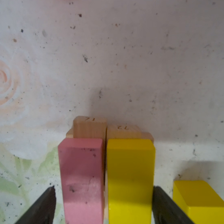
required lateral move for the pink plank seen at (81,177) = left
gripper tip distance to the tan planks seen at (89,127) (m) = 0.04
